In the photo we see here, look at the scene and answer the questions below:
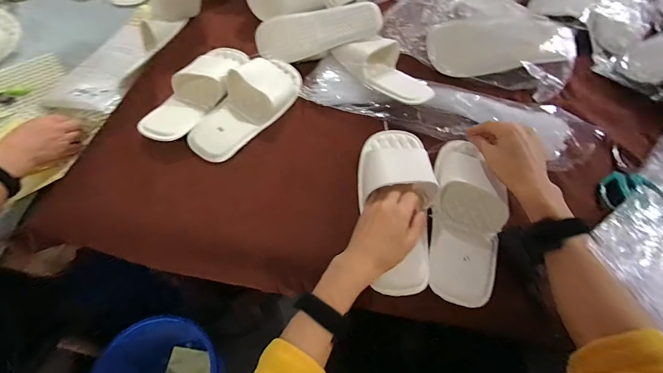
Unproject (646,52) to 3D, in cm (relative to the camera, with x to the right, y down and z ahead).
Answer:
(61.7, -26.3, 64.9)

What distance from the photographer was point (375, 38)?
1.965 feet

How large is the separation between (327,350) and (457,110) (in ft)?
1.427

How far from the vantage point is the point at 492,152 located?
45.0cm

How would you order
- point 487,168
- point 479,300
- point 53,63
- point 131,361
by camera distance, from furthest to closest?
1. point 131,361
2. point 53,63
3. point 487,168
4. point 479,300

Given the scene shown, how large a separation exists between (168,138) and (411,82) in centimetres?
41.7

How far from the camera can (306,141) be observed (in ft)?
1.724

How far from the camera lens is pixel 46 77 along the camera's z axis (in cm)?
73.8

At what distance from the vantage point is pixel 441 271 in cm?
42.8

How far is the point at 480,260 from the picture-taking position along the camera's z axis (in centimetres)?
42.8

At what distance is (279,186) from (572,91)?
569 millimetres

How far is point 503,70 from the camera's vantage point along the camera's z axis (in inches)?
24.65

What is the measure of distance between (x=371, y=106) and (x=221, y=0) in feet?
1.503

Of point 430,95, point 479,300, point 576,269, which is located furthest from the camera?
point 430,95

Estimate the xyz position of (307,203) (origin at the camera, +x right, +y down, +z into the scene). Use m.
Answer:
(-0.036, 0.026, 0.499)

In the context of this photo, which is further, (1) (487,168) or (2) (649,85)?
(2) (649,85)

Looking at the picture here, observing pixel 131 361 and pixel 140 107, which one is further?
pixel 131 361

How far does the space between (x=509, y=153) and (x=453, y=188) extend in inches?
3.66

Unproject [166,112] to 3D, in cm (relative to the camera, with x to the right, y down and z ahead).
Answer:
(-26.5, -12.0, 53.3)

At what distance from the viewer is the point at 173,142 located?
1.706ft

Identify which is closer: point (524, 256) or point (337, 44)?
point (524, 256)

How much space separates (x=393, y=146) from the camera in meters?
0.515

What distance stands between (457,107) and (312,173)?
0.278 meters
